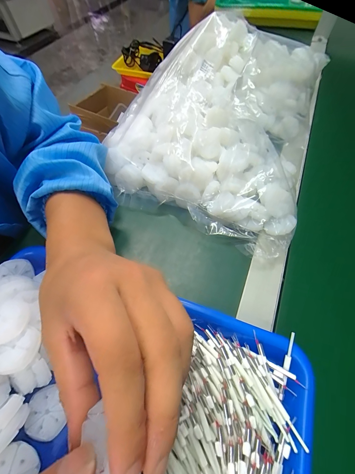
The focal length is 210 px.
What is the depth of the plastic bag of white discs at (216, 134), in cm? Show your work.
Edge pixels: (296, 40), (208, 233)
True size ≈ 34.2 cm
Apparent size = √((296 − 208)² + (233 − 40)²) = 212 px
Depth = focal length × true size ÷ apparent size = 210 × 34.2 ÷ 212 = 33.9 cm
